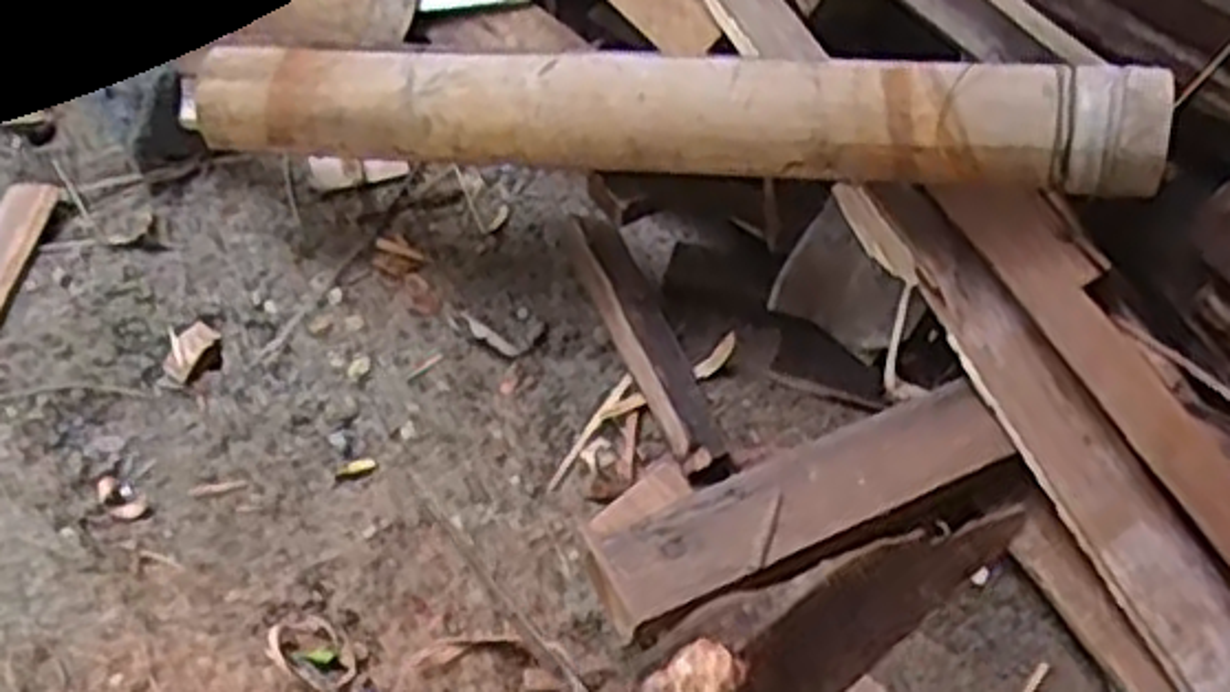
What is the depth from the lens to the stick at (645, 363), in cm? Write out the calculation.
Edge pixels: (582, 215), (719, 480)
True size parallel to the image plane ≈ 18.2 cm
Size in pixels = sqrt((719 - 582)^2 + (480 - 215)^2) = 298 px
Focal length ≈ 1240 px
Distance from the camera = focal length * true size / size in pixels = 1240 * 18.2 / 298 = 75.7 cm
